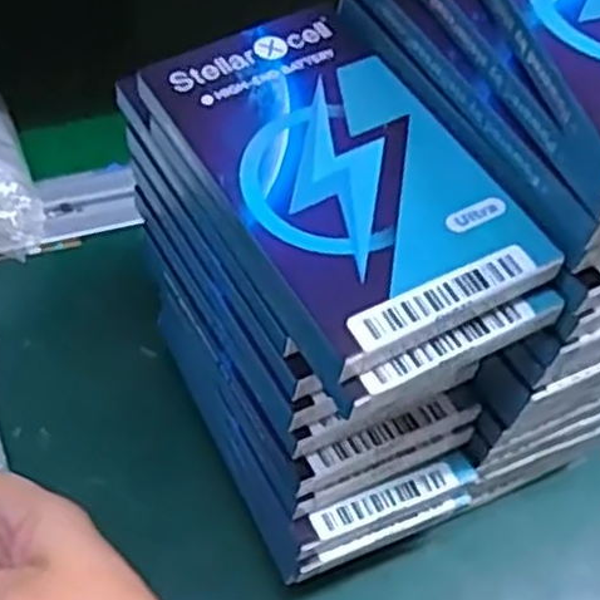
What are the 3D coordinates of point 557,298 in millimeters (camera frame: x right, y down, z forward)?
(79, 0, 290)

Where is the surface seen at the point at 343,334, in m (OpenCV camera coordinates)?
(0.012, 0.010, 0.261)

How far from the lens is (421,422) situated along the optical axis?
0.34m

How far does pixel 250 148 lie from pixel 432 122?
61mm

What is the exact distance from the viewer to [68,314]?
0.44 meters

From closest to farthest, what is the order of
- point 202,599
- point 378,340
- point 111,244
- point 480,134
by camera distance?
point 378,340 → point 480,134 → point 202,599 → point 111,244

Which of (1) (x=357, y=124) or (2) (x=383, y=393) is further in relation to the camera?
(1) (x=357, y=124)

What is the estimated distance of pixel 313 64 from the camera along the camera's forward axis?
320 millimetres

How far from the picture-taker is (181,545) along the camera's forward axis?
0.36m

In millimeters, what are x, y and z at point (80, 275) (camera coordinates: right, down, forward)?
(-111, -13, 454)

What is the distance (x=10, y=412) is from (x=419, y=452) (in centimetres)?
18.2

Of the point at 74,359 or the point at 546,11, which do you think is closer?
the point at 546,11

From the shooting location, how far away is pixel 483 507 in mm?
400

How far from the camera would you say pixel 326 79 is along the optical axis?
31.6cm

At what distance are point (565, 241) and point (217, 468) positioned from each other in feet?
0.58

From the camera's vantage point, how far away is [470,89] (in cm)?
29.7

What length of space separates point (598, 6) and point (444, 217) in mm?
72

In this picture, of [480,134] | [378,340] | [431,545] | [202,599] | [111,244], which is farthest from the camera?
[111,244]

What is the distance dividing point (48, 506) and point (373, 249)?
0.13 metres

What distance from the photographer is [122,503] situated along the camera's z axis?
0.37 metres

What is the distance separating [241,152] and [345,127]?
36mm

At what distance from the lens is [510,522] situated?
1.328 ft

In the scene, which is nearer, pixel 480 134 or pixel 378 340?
pixel 378 340
